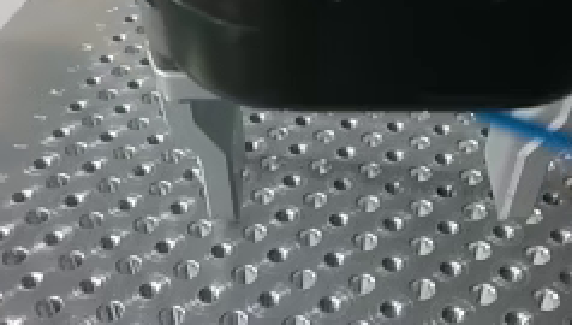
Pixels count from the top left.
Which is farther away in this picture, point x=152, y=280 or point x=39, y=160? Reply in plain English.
Point x=39, y=160 is the farther one.
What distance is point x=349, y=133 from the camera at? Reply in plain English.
That's 309 mm.
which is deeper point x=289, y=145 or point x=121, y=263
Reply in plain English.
Point x=289, y=145, it's more distant.
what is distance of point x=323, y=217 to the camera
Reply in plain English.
Roughly 270 mm.
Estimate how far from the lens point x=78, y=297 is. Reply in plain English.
Roughly 243 mm from the viewpoint.
